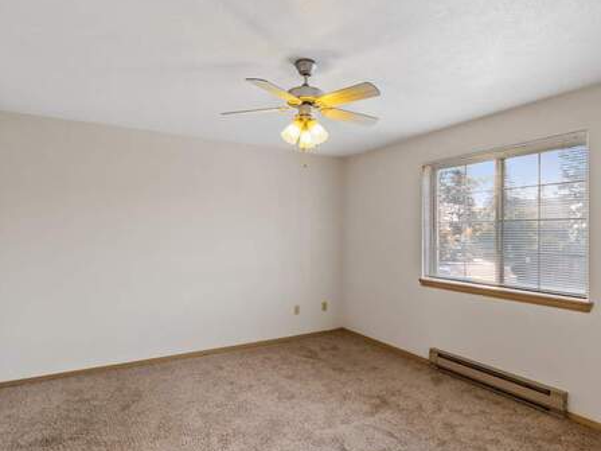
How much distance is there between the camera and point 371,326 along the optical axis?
477 centimetres

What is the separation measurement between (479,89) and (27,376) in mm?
4420

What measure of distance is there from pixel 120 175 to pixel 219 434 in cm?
261

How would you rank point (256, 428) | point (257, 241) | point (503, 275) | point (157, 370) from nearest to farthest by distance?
point (256, 428) → point (503, 275) → point (157, 370) → point (257, 241)

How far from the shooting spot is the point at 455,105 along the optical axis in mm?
3109

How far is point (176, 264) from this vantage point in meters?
4.29

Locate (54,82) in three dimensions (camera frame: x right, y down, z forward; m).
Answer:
(-1.69, -0.98, 2.88)

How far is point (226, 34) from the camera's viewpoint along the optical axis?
2.10 metres

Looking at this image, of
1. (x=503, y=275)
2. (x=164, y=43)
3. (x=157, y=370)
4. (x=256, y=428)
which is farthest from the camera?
(x=157, y=370)

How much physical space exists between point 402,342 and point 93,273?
127 inches

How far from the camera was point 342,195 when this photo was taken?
17.4 ft

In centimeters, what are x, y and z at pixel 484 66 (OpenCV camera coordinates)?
(114, -98, 237)

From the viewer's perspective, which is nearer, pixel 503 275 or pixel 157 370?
pixel 503 275

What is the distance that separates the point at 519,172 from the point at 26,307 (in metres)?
4.42

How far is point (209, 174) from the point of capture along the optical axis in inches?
175

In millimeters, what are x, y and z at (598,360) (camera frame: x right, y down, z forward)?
(2039, 917, 2545)

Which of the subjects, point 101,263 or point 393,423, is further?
point 101,263

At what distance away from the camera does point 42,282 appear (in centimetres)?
373

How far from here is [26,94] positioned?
3.17 metres

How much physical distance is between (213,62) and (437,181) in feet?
8.42

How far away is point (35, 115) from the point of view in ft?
12.1

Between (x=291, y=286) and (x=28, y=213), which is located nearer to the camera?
(x=28, y=213)

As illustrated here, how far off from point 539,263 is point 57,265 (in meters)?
4.19
